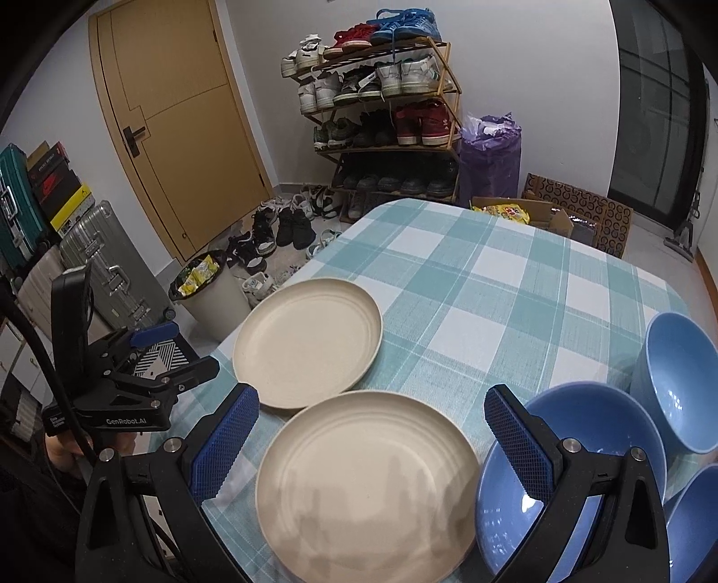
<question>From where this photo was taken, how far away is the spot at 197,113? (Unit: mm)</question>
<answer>1169 millimetres</answer>
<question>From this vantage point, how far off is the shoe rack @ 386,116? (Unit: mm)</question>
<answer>924 millimetres</answer>
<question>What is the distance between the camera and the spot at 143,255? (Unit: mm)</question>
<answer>1288 millimetres</answer>
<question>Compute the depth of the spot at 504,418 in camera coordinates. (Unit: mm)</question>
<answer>88 millimetres</answer>
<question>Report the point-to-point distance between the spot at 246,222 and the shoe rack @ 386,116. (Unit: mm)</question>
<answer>1266 millimetres</answer>
